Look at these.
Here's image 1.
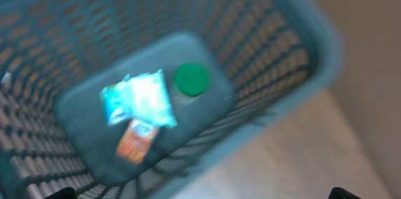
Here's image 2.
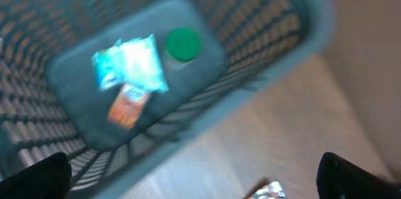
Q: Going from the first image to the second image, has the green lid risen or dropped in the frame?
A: risen
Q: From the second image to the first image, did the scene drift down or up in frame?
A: down
